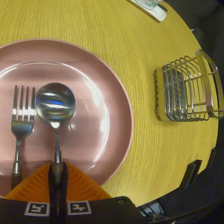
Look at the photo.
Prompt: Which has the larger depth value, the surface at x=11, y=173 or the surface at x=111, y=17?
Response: surface at x=111, y=17

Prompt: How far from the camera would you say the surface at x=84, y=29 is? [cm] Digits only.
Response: 18.8

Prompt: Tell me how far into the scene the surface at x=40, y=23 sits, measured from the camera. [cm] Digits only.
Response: 15.5

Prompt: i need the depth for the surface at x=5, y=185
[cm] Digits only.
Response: 9.9

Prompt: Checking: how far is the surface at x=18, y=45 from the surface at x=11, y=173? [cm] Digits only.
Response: 16.3

